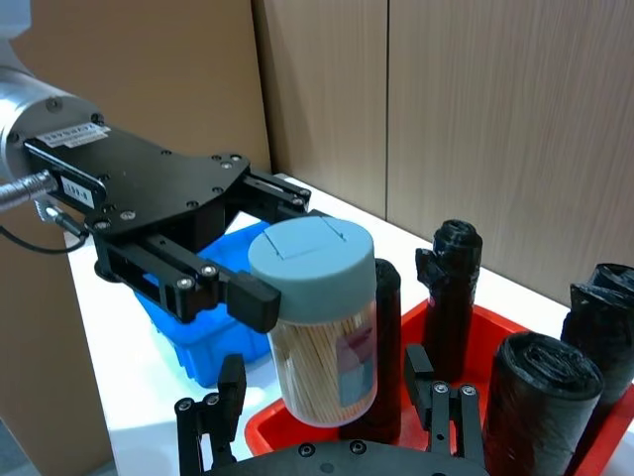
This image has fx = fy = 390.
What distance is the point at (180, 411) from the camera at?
13.2 cm
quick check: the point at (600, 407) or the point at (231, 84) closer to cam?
the point at (600, 407)
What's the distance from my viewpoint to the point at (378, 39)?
59.3 cm
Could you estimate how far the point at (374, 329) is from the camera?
16.3 cm
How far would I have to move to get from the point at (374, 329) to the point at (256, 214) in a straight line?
8.4 cm
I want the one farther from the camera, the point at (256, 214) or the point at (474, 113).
the point at (474, 113)
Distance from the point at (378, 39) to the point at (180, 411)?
60.5 cm
